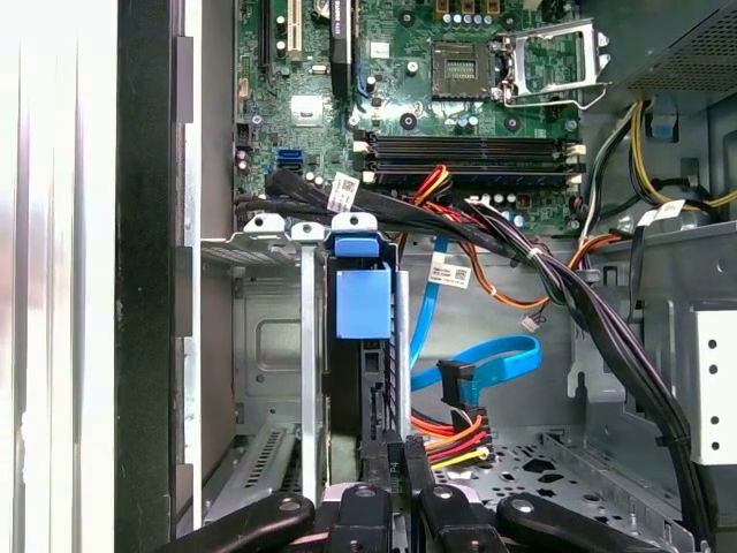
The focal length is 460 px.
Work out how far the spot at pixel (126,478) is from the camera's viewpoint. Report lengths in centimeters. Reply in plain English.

Measured from the camera, the spot at pixel (126,478) is 15.1 cm away.

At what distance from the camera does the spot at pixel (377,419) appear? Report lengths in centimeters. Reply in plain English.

From where the picture was taken, the spot at pixel (377,419) is about 17.9 cm away.

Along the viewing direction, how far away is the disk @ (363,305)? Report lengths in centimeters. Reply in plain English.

From the lens, the disk @ (363,305) is about 17.4 cm away.

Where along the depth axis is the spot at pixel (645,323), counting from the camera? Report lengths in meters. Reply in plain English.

From the lens, the spot at pixel (645,323) is about 0.259 m away.

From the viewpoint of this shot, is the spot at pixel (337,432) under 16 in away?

Yes.

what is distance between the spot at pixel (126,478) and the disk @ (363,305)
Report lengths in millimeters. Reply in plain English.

A string stretched from the spot at pixel (126,478) to the disk @ (363,305) would measure 100 mm.

